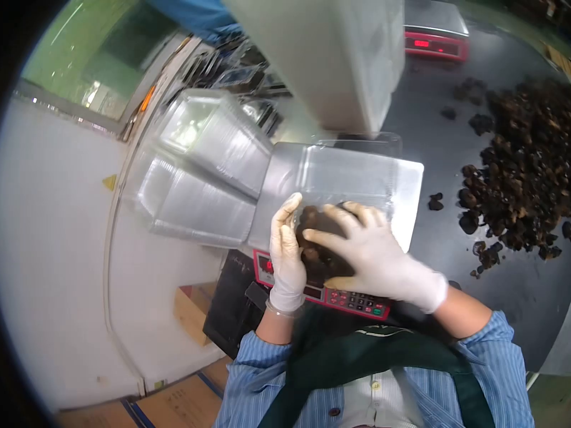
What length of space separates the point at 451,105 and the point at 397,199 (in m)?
0.31

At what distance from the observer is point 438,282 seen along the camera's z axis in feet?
0.68

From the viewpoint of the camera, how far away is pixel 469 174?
0.33 metres

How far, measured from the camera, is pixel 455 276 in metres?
0.33

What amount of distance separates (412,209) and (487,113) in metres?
0.34

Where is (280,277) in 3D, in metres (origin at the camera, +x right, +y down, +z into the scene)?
(-0.008, 0.080, 0.272)

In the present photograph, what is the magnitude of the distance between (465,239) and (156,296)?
50.26 inches

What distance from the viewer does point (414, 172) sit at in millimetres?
309

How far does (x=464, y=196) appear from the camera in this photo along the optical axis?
0.33m

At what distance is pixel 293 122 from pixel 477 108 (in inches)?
18.77

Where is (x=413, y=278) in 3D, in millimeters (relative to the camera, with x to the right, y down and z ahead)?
(142, 74, 211)

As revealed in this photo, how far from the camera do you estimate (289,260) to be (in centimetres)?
26.2

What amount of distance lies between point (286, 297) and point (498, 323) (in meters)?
0.31

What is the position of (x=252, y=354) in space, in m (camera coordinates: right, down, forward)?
(-0.063, 0.223, 0.299)

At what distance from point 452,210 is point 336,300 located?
11.80 inches

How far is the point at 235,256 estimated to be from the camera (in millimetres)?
891

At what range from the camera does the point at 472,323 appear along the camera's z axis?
18.2 cm

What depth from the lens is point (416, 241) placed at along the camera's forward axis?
0.38 m
